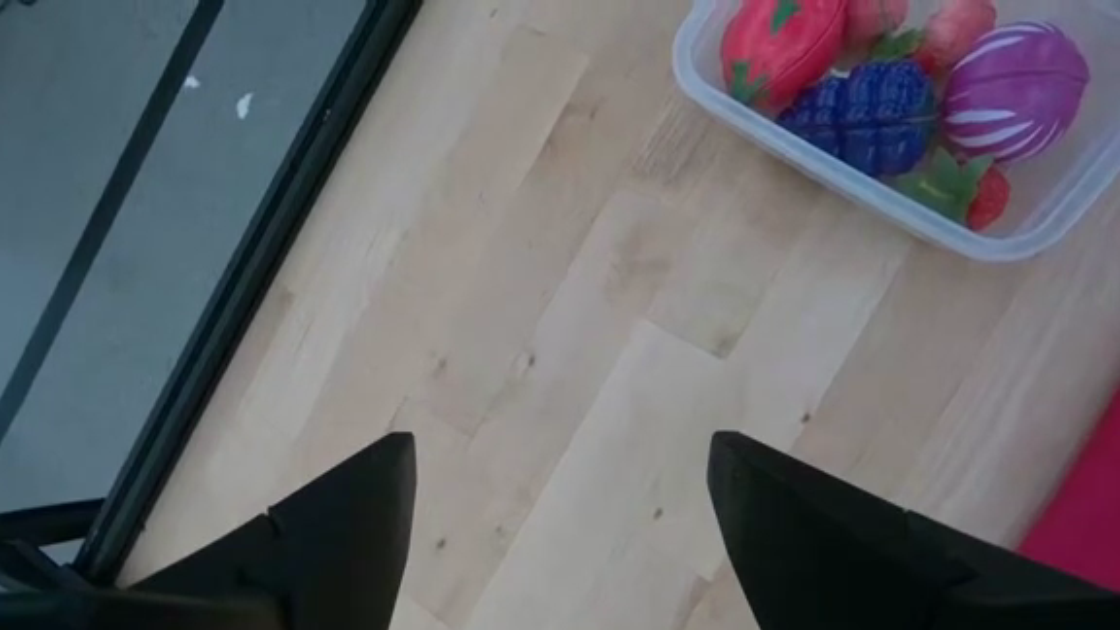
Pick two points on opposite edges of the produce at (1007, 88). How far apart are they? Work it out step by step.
Real size ≈ 4.8 cm
Edge pixels: (971, 55), (1060, 136)
Size in pixels = √((1060 − 971)² + (136 − 55)²) = 120 px
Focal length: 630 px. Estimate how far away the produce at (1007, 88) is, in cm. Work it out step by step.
Depth = focal length × real size ÷ size in pixels = 630 × 4.8 ÷ 120 = 25.2 cm
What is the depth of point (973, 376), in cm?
28.4
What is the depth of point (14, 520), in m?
0.408
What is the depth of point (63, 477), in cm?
150.2
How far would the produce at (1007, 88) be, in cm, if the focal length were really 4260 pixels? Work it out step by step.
Depth = focal length × real size ÷ size in pixels = 4260 × 4.8 ÷ 120 = 170.4 cm
